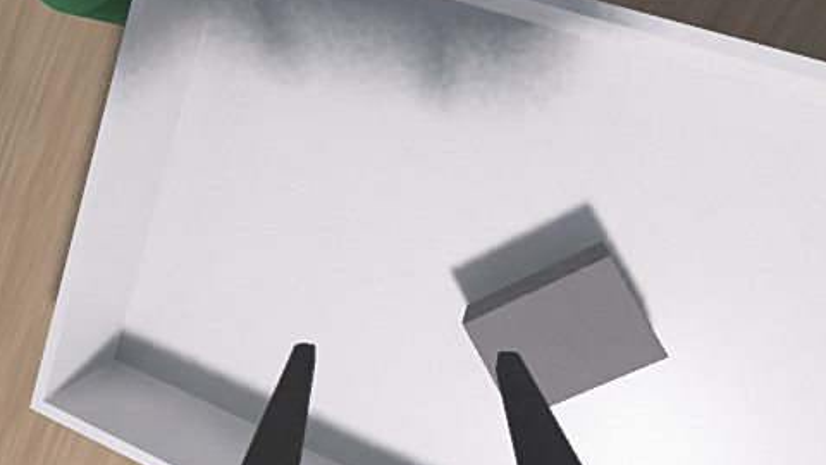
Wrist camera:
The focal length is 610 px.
How far are the tips of the gripper jaws from the block? Answer in a sentence.
Answer:
The gap between the jaw tips and the block is about 76 millimetres.
Give the vertical distance between the gripper's pointing direction and the tray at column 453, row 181 in the hand-mounted camera view. Answer in a sentence.
Answer:
From the hand camera's perspective, the tray is offset from the gripper centerline by 8 millimetres up.
From the jaws, how far left or right is the tray? Answer in a sentence.
Answer:
The horizontal offset in the image from the tool tip to the tray is 19 millimetres right.
